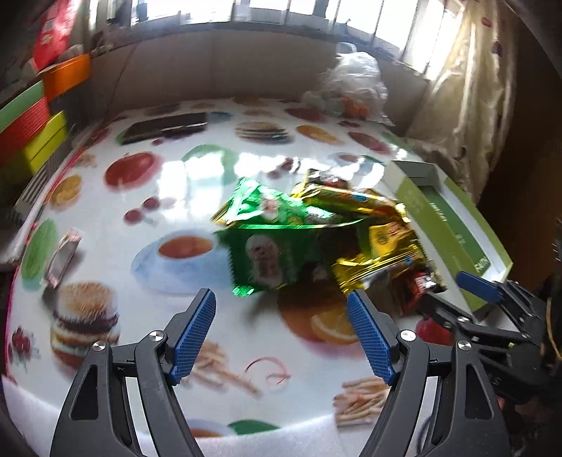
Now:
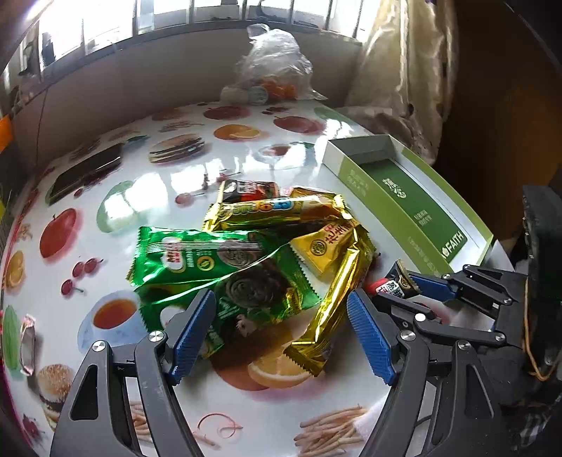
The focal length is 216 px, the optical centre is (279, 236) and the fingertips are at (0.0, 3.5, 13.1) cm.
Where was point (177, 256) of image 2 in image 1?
[272, 208]
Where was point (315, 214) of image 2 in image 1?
[383, 211]
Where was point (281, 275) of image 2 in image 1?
[357, 250]
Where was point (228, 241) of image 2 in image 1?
[314, 212]
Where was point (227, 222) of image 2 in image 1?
[313, 198]
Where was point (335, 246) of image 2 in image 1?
[394, 240]
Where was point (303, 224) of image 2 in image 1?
[371, 217]
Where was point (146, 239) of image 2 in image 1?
[243, 189]
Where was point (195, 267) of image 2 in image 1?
[286, 222]
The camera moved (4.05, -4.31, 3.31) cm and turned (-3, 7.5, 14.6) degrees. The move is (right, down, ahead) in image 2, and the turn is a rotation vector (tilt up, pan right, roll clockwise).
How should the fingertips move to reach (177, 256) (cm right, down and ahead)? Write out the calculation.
In image 1: (272, 208)
Lens distortion: too large to triangulate
Depth by eye ~ 15.2 cm
Right of the camera ~ -7.8 cm
Down from the camera ~ 1.5 cm
Offset = (right, down, depth) - fingertips = (-7.8, 1.5, 15.2) - (0.0, 3.5, 13.1) = (-7.8, -2.0, 2.1) cm
Would closing now pinch that exact spot? no
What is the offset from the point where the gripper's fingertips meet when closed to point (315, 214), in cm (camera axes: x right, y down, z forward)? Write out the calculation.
In image 1: (383, 211)
Lens distortion: too large to triangulate
Depth by eye ~ 19.6 cm
Right of the camera = (x - centre x) * depth / focal length = (315 - 279) * 19.6 / 216 = 3.3 cm
Down from the camera = (y - centre y) * depth / focal length = (214 - 236) * 19.6 / 216 = -2.0 cm
Offset = (right, down, depth) - fingertips = (3.3, -2.0, 19.6) - (0.0, 3.5, 13.1) = (3.3, -5.5, 6.5) cm
Would closing now pinch that exact spot? no
